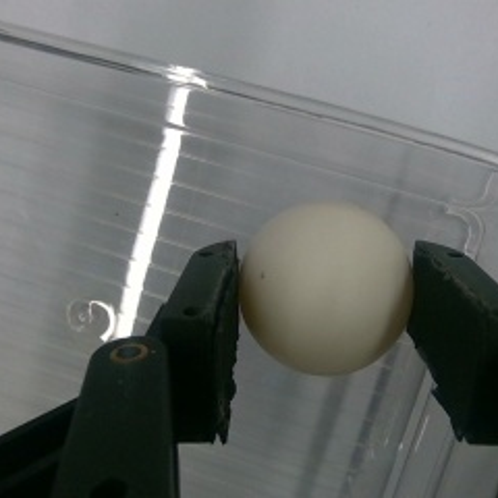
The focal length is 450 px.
I'm curious how wide the smooth white ball is. I need it in centimeters. Answer: 3.6 centimetres
How far does the smooth white ball lie from the point of view of this shot? I need it in centimeters. Answer: 8.8 centimetres
